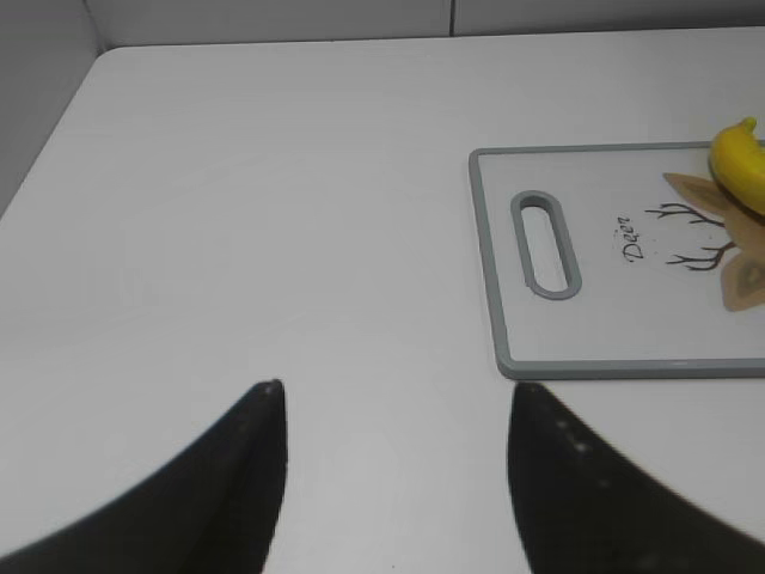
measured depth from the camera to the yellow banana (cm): 46.3
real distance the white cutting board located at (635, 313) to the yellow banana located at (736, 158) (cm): 16.6
